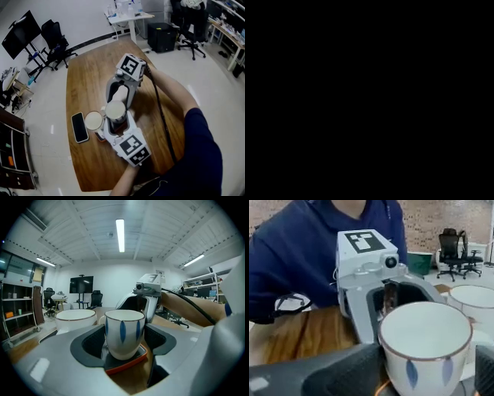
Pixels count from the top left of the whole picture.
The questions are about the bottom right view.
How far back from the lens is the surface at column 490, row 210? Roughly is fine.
2.9 m
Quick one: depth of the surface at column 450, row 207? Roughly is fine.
3.0 m
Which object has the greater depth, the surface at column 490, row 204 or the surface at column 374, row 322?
the surface at column 490, row 204
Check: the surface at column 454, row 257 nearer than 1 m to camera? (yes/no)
no
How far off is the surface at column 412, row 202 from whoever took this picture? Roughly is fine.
2.9 m
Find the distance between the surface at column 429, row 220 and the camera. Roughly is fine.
3.1 m
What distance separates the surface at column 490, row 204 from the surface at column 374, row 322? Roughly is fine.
5.5 m
